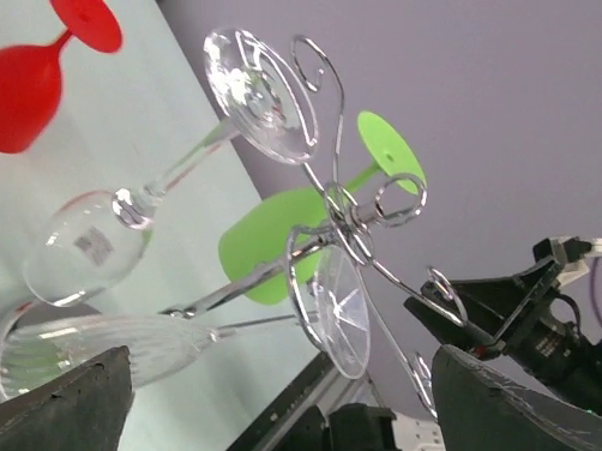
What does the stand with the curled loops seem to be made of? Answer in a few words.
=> Shiny silver metal
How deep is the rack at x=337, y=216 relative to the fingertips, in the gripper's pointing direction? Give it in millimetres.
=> Approximately 150 millimetres.
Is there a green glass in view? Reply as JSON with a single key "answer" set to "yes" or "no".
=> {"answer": "yes"}
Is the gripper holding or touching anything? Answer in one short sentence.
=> The gripper doesn't appear to be holding or touching anything.
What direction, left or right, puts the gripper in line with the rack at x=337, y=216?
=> Right.
